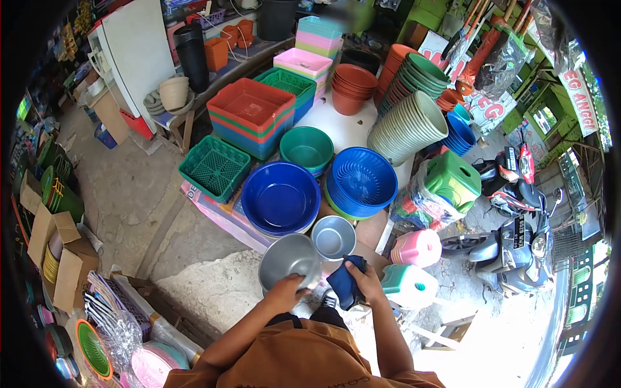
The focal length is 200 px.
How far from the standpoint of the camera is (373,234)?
1038 mm

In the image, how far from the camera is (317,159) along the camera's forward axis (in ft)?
3.564

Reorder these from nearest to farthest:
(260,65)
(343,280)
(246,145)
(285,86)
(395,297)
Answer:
1. (343,280)
2. (395,297)
3. (246,145)
4. (285,86)
5. (260,65)

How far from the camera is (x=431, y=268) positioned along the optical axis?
4.919ft

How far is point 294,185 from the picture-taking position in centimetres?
84.2

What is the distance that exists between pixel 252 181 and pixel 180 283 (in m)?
1.019

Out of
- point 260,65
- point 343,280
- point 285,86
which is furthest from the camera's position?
point 260,65

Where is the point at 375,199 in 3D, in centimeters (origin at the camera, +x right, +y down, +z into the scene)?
(30.7, 1.7, 93.1)

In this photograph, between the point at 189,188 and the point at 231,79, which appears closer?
the point at 189,188

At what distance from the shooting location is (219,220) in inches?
39.19

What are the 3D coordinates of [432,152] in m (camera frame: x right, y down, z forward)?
(0.793, -0.292, 1.123)

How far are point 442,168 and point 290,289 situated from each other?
720mm

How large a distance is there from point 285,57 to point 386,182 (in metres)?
1.121

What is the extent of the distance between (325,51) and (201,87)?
954mm

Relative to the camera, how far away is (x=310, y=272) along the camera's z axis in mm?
486

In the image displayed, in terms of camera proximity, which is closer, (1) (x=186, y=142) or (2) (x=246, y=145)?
(2) (x=246, y=145)

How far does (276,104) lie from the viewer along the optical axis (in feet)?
3.150

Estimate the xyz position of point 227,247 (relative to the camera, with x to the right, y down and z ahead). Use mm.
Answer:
(-599, 360, 1292)

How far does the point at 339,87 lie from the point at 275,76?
41.8 cm

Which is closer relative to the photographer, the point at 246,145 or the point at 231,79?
the point at 246,145

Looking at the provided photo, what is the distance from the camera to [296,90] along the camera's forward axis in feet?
3.706

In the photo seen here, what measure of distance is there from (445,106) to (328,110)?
841mm

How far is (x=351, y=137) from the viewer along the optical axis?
1343mm
